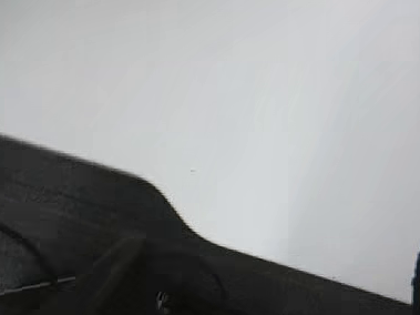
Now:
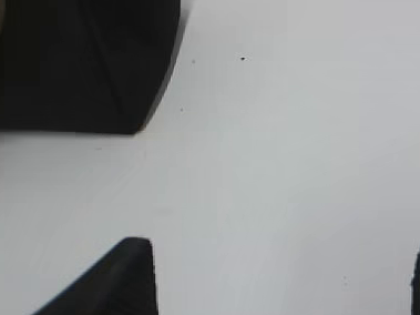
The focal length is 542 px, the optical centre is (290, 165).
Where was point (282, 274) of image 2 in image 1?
[345, 145]
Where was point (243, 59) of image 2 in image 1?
out of view
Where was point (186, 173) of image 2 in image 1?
[249, 1]
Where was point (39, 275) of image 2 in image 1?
[78, 100]
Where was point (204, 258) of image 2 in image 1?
[259, 112]
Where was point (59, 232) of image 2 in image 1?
[100, 52]
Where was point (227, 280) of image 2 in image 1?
[283, 141]
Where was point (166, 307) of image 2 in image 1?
[213, 160]
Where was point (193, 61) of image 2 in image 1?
out of view
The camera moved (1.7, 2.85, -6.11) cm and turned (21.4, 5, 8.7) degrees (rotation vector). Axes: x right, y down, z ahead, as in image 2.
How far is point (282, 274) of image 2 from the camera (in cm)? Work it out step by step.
Match in image 1: (345, 145)
Lens distortion: small
Corrected for the turn = (345, 145) rotated by (-21.4, -5, -8.7) degrees = (311, 348)
Disparity in y = 348 - 274 = 74 px
Pixels from centre = 348 - 165 = 183 px
Depth = (focal length * move down - pixels from centre * move ahead) / disparity = (542 * 2.85 - 183 * (-6.11)) / 74 = (1544.7 - (-1118.13)) / 74 = 2662.83 / 74 = 36.0 cm
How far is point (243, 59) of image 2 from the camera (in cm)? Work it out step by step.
Match in image 1: out of view, so can't triangulate
Estimated depth ≈ 47.0 cm
